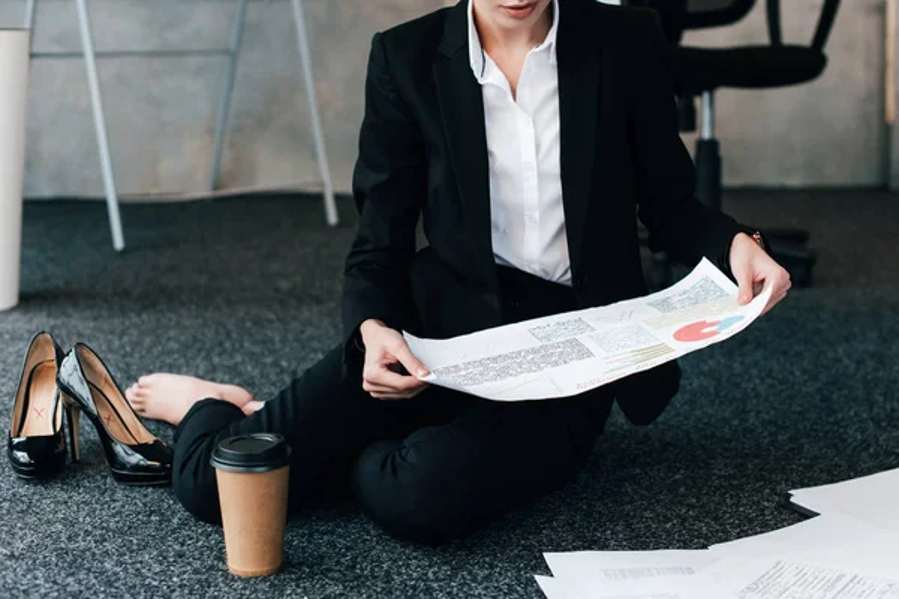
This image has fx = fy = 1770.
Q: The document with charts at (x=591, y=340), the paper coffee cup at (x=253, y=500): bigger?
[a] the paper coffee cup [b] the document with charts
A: b
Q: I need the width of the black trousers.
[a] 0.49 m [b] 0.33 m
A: b
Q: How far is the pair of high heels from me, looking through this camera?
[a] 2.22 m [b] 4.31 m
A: a
